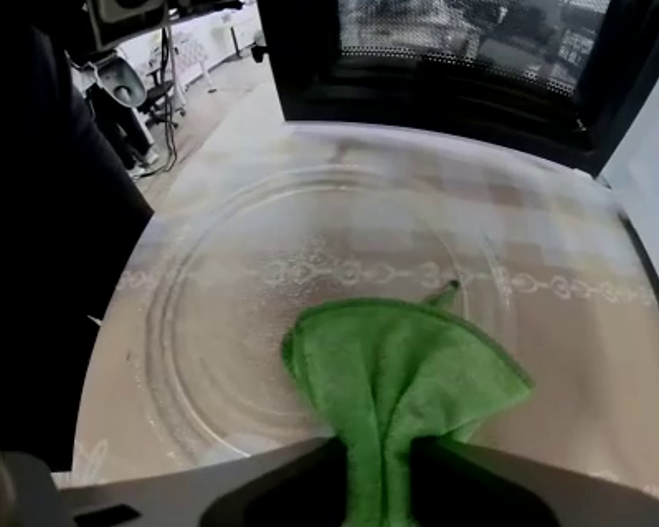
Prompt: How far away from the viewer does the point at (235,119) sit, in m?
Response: Approx. 0.353 m.

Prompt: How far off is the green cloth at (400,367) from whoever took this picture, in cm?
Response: Approx. 9.4 cm.

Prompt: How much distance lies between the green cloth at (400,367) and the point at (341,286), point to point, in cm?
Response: Approx. 7.2 cm.

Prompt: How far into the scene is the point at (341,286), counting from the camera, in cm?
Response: Approx. 15.6 cm.

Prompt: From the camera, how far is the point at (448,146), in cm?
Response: Approx. 24.1 cm.

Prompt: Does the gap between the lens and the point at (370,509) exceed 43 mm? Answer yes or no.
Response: Yes.

